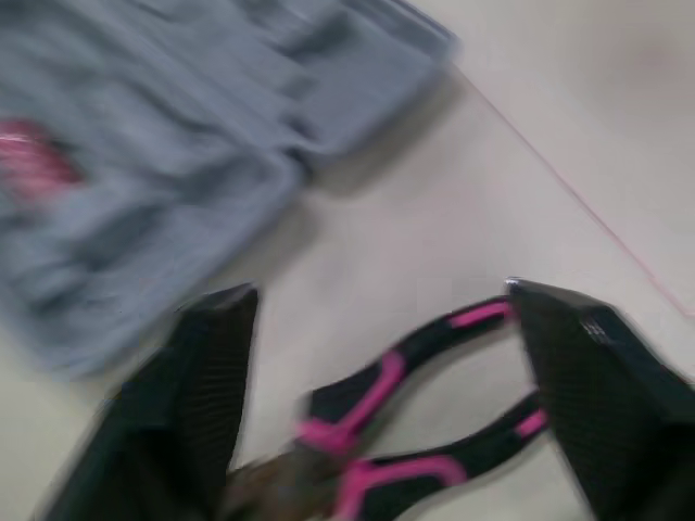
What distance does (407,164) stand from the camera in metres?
0.208

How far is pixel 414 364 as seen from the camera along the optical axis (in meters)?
0.157

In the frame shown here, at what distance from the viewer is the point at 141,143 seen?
180 mm

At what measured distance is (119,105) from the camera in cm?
19.1

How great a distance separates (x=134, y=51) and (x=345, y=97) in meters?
0.113

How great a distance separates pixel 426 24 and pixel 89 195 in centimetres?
20.9

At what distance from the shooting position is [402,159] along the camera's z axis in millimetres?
209

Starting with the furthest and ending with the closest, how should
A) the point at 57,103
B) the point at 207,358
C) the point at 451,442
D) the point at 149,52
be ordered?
the point at 149,52 → the point at 57,103 → the point at 451,442 → the point at 207,358

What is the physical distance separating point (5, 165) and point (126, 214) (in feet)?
0.189

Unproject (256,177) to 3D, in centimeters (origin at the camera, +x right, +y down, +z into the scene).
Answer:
(-4.2, -3.7, 19.2)

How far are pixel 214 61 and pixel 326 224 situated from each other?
0.113 meters

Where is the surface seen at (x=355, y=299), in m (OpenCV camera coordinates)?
(0.003, 0.016, 0.172)

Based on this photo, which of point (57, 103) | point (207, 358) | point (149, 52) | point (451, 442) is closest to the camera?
point (207, 358)

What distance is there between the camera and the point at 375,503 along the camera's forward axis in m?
0.135

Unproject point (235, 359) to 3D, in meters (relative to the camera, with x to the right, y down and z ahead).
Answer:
(-0.022, 0.020, 0.082)

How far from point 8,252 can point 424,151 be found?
0.596 feet

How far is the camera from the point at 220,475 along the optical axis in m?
0.074

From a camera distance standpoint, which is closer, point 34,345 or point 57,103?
point 34,345

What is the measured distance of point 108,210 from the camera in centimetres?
17.0

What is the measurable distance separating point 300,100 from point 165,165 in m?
0.076

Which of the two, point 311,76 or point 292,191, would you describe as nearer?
point 292,191

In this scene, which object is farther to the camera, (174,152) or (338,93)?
(338,93)

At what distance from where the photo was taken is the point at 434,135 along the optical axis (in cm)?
21.9
